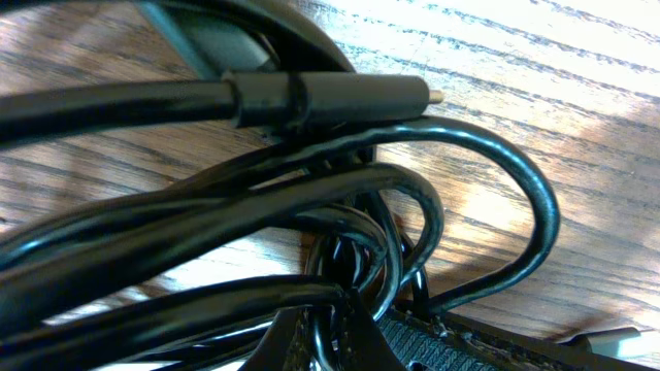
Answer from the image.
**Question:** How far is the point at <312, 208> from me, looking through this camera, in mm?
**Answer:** Looks like 65 millimeters.

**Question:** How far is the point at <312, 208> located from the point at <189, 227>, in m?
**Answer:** Somewhere around 0.023 meters.

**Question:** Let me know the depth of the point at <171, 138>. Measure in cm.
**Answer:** 7.8 centimeters from the camera.

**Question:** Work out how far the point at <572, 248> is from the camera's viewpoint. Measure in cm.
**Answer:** Looks like 11.6 centimeters.

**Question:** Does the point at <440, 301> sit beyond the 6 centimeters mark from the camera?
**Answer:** Yes

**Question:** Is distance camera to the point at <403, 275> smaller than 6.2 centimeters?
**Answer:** No

